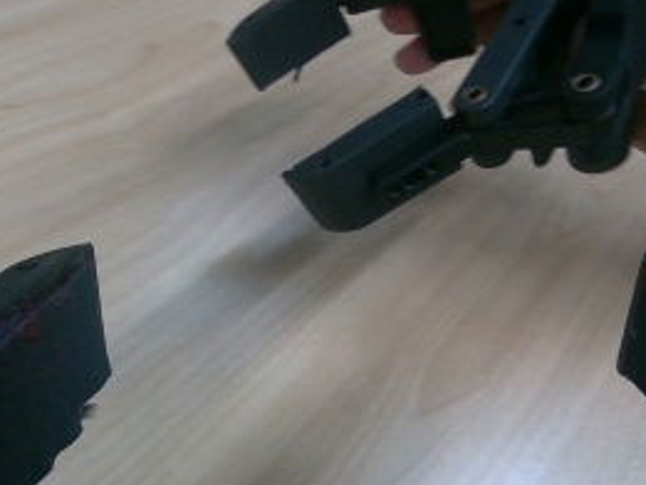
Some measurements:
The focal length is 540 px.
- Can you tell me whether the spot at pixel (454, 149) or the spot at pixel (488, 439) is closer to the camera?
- the spot at pixel (454, 149)
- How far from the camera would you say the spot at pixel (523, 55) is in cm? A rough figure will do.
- 12 cm
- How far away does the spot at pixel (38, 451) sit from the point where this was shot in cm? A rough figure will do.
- 7 cm
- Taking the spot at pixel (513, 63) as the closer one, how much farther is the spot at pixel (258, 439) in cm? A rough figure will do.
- 6 cm
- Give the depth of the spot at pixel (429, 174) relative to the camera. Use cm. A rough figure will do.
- 13 cm
